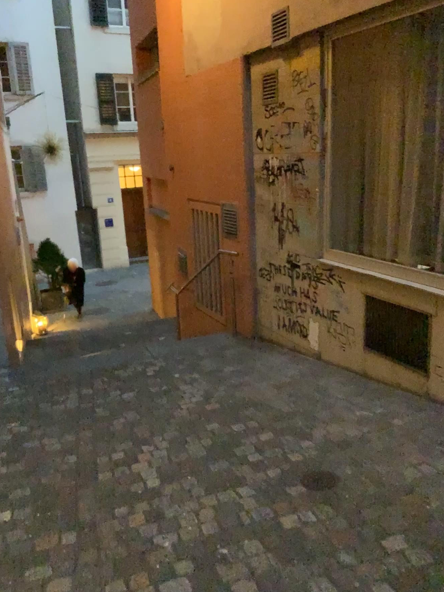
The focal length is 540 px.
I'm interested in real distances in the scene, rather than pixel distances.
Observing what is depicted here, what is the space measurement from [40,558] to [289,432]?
4.90ft

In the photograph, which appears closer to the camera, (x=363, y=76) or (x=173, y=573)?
(x=173, y=573)

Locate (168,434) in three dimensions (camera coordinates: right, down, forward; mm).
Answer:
(-321, 835, 3260)

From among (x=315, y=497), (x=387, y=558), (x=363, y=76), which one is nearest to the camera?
(x=387, y=558)

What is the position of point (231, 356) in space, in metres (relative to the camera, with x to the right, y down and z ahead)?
(0.09, 0.53, 4.77)

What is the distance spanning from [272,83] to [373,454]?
3.04 metres

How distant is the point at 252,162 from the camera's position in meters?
4.86

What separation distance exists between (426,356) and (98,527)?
2.13 meters

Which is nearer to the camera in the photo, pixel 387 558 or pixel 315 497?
pixel 387 558

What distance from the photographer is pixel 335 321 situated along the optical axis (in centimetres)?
415

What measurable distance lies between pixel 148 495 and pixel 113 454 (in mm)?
528

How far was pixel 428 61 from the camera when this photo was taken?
329 centimetres

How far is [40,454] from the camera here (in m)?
3.11

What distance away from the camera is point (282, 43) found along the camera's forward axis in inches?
161

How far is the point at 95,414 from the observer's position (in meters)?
3.67

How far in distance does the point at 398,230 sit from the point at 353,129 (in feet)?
2.81

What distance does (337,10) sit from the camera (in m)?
3.45

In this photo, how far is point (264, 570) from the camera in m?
2.00

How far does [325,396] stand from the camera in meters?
3.61

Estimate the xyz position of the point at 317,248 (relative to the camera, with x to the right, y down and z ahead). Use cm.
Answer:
(76, -38, 426)

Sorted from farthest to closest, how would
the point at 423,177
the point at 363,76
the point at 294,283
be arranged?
the point at 294,283 > the point at 363,76 > the point at 423,177

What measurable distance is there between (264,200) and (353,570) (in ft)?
11.1

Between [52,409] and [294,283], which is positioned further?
[294,283]
